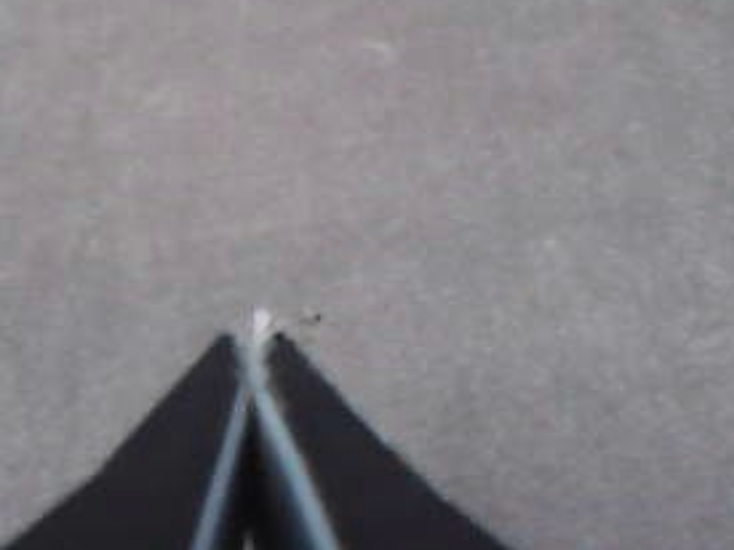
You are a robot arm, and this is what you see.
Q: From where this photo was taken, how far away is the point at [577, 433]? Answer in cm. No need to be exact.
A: 27 centimeters.
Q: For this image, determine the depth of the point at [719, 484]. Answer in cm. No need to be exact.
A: 26 centimeters.
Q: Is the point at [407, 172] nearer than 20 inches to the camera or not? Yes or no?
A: Yes.
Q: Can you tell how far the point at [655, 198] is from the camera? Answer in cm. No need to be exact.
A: 33 centimeters.
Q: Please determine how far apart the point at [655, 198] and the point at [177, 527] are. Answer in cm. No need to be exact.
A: 26 centimeters.
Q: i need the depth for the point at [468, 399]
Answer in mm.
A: 279 millimeters.
